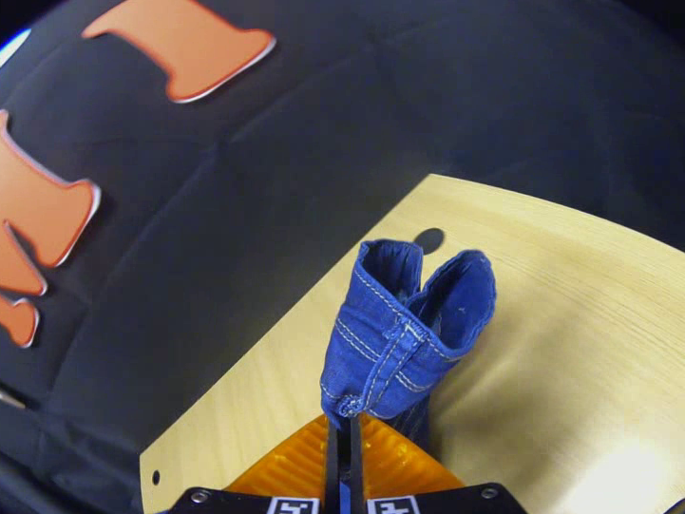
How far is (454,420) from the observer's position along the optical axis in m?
0.232

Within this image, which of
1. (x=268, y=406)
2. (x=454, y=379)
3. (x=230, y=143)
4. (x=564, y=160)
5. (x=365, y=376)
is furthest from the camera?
(x=564, y=160)

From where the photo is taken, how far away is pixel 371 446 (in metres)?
0.095

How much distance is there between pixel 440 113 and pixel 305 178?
28.3 cm

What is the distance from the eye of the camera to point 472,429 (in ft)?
0.702

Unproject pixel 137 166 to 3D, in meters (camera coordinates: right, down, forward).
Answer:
(-0.261, -0.141, 0.311)

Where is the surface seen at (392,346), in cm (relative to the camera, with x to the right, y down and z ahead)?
(2.0, 4.0, 11.6)

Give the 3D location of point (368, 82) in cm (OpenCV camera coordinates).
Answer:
(4.1, -31.3, 40.1)

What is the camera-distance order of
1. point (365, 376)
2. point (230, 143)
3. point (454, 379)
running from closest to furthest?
point (365, 376) → point (454, 379) → point (230, 143)

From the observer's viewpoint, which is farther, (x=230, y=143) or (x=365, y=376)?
(x=230, y=143)

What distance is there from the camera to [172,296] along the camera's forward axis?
1.365 feet

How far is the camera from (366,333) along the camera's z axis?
12.0 centimetres

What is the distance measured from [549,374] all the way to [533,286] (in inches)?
4.56

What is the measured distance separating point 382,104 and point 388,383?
465 millimetres

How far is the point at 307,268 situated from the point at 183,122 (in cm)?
33.7

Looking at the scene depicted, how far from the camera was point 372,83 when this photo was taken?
40.5 centimetres

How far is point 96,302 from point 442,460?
51.1 cm

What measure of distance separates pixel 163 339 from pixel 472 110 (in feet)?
2.383

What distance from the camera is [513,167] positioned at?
0.536m

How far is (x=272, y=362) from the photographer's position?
47.9 cm

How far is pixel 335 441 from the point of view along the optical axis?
10.1 centimetres

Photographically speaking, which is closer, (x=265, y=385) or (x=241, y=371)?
(x=265, y=385)

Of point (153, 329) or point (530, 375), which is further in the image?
point (153, 329)
